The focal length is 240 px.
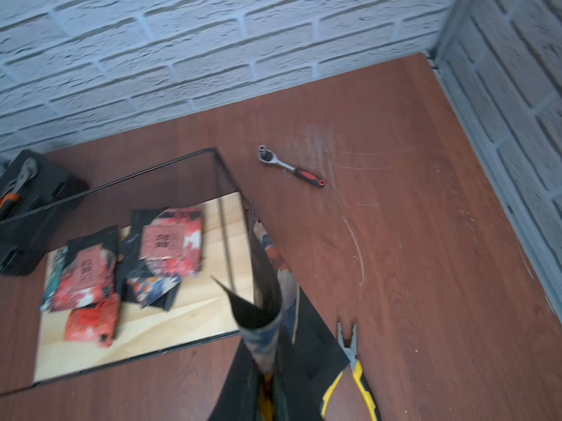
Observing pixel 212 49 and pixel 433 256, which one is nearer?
pixel 433 256

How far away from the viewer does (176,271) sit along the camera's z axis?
0.271 m

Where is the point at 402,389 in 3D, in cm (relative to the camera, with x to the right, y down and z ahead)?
(17.7, 24.4, 35.7)

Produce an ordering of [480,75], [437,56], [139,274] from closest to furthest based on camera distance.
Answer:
[139,274] < [480,75] < [437,56]

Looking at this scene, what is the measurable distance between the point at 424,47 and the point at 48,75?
0.821 metres

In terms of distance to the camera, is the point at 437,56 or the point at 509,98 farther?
the point at 437,56

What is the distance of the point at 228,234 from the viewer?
289mm

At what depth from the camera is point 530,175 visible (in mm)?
414

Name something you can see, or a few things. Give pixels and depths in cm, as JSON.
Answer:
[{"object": "ratchet", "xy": [289, 167], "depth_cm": 48.5}]

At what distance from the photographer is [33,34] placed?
0.406 meters

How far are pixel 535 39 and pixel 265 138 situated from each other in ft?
1.500

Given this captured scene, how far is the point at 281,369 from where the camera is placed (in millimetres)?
68

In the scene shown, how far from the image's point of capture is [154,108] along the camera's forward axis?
57.6 centimetres

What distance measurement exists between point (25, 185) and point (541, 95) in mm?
999

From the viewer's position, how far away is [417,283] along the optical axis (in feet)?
1.300

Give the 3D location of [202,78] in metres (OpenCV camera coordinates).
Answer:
(-0.180, -0.282, 0.528)

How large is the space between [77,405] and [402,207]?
66.4 cm

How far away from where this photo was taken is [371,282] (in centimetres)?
40.3
